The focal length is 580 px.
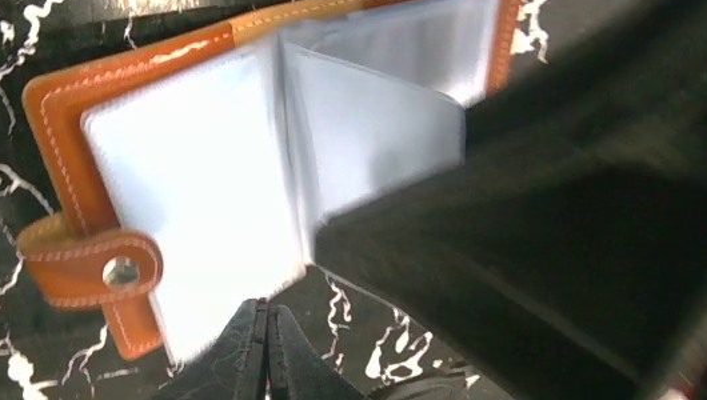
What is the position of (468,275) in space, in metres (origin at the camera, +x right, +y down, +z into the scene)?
(0.024, 0.016, 0.125)

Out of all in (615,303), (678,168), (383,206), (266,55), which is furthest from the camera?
(266,55)

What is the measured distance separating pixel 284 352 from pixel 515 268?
0.05 metres

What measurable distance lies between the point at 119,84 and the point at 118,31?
1.9 cm

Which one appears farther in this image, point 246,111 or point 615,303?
point 246,111

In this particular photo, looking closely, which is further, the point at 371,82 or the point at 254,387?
the point at 371,82

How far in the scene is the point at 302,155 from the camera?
0.19 m

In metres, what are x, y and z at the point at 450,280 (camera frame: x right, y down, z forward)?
(0.021, 0.018, 0.130)

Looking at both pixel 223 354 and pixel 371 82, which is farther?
pixel 371 82

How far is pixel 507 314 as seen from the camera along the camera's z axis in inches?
5.00

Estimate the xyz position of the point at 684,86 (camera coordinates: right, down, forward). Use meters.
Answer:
(0.041, -0.014, 0.078)

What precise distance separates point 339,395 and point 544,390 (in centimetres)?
5.4

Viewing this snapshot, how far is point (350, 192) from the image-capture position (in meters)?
0.19

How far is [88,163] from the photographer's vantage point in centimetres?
14.1

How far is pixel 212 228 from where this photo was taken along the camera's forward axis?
17.4 cm

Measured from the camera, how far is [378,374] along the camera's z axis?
12.32 inches

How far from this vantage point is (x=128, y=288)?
0.479ft

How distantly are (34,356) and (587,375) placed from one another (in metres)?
0.18

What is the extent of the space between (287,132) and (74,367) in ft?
0.40

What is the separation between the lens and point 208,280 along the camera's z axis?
7.13 inches

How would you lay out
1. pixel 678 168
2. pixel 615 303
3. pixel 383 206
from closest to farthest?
pixel 678 168, pixel 615 303, pixel 383 206

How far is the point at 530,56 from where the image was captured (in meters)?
0.23

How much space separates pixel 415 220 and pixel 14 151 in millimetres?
112
